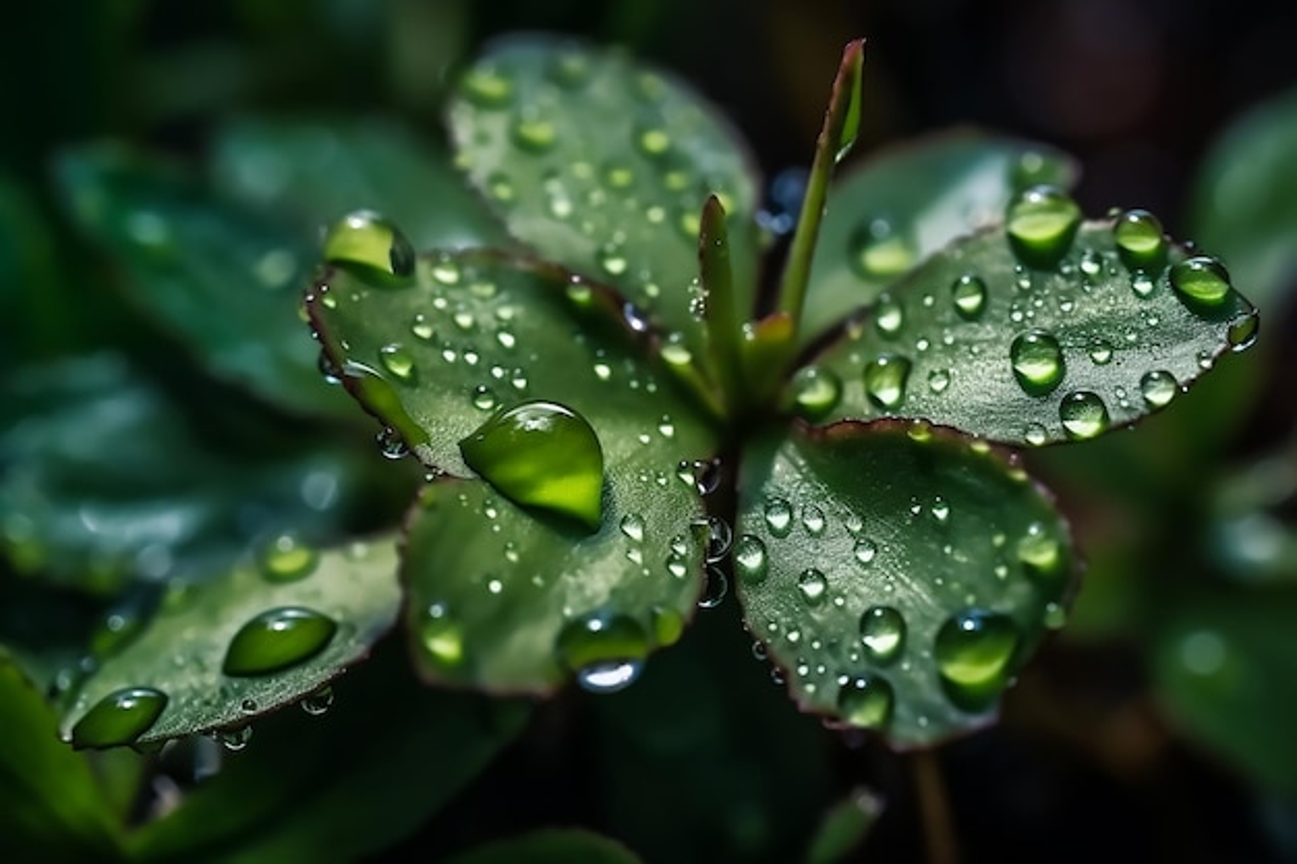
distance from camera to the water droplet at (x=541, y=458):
5.4 in
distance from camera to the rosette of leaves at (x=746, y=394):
5.9 in
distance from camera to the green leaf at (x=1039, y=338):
5.5 in
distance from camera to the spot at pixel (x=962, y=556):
5.4 in
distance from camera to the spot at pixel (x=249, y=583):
6.0 in
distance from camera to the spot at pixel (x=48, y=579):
7.0 in
